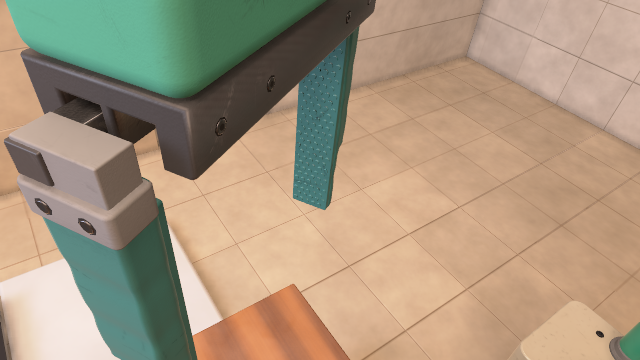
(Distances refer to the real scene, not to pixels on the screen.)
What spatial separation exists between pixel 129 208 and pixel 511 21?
2.99m

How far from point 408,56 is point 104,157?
8.954 ft

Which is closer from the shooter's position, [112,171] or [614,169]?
[112,171]

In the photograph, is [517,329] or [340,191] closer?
[517,329]

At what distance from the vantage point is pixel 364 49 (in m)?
2.39

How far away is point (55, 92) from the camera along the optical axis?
102mm

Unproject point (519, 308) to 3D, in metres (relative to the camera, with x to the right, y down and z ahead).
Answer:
(0.689, 0.444, 1.493)

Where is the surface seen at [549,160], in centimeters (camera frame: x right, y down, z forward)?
(114.5, -9.7, 215.8)

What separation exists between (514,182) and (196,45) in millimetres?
2135

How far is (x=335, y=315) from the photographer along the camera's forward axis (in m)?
1.42

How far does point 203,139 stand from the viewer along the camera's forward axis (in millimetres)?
97

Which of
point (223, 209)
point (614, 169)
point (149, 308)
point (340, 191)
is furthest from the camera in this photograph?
point (614, 169)

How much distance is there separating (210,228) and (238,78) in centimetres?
161.4

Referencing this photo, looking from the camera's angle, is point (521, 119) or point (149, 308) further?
point (521, 119)

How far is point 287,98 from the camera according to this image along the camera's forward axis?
2278 millimetres

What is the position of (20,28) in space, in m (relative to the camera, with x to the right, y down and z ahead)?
(-0.064, -0.032, 0.093)

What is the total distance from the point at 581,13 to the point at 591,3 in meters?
0.07

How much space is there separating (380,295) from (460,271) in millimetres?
332

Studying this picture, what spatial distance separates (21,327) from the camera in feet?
4.17

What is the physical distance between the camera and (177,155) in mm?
96

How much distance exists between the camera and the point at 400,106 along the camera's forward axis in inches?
95.70

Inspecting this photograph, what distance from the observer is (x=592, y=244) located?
68.85 inches

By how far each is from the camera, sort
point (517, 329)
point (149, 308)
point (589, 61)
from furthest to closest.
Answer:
point (589, 61), point (517, 329), point (149, 308)
